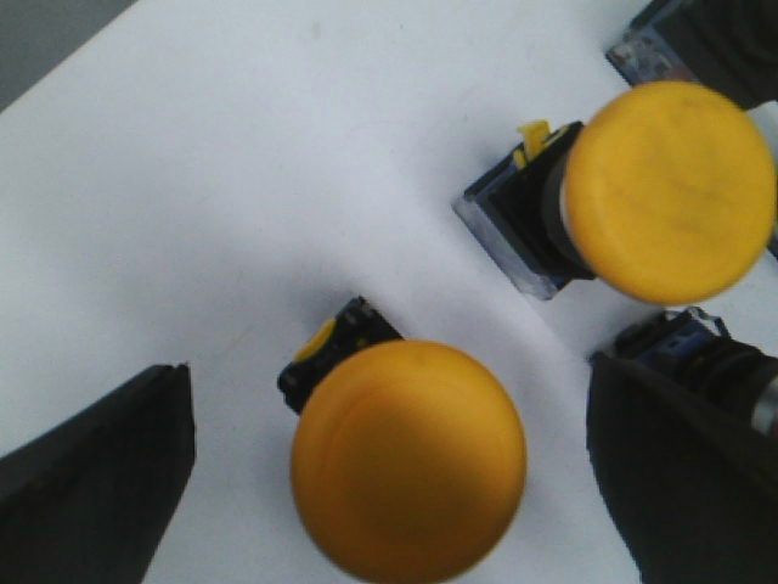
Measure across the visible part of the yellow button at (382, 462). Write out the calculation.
Real size ≈ 3.8 cm
Endpoints: (292, 462), (525, 462)
Size in the image = 525 - 292 = 233 px
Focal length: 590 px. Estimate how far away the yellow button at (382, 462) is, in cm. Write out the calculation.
Distance from the camera = focal length · real size / size in the image = 590 · 3.8 / 233 = 9.6 cm
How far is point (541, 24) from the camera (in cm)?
17.6
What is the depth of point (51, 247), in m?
0.156
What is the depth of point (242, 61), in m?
0.163
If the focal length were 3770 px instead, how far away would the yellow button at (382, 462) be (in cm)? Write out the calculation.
Distance from the camera = focal length · real size / size in the image = 3770 · 3.8 / 233 = 61.5 cm
